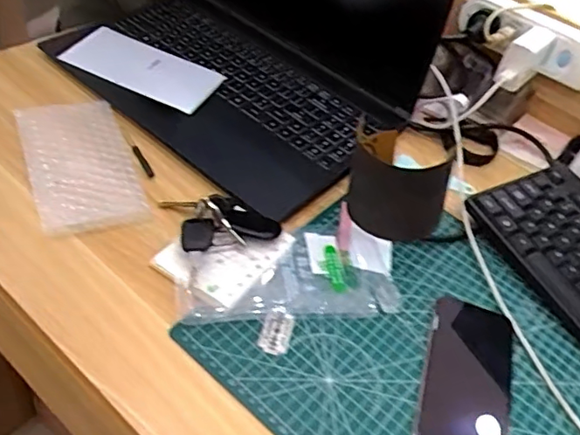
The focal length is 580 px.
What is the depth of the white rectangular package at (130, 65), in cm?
64.6
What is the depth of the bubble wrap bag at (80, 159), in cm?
54.6
